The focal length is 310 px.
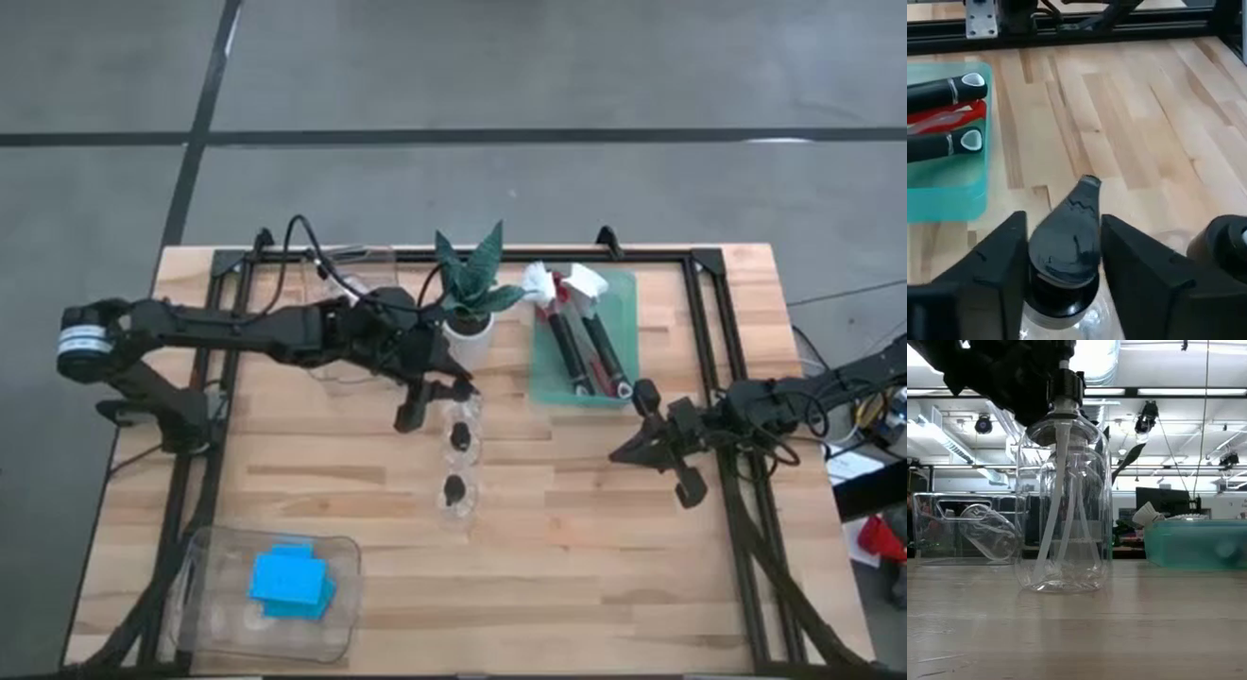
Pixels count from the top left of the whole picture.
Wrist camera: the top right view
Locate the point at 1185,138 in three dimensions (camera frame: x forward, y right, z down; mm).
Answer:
(415, 139, -41)

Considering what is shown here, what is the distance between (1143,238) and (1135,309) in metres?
0.018

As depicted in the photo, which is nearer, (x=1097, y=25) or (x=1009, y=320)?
(x=1009, y=320)

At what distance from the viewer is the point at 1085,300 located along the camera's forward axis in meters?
0.095

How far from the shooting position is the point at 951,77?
1.125 ft

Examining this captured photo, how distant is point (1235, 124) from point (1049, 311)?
0.427 m

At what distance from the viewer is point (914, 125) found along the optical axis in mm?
333

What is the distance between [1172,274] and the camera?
6.7 centimetres

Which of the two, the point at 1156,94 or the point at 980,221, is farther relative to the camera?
the point at 1156,94

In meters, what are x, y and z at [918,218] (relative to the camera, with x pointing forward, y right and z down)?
(0.285, -0.156, 0.048)

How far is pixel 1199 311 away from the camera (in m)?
0.055

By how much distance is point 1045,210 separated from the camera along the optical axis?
1.064ft

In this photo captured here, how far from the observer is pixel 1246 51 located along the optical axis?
53.6 centimetres

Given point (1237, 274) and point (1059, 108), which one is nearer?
point (1237, 274)

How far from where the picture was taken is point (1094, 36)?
52.6 cm

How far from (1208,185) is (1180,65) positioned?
0.782 ft

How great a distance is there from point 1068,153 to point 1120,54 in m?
0.241
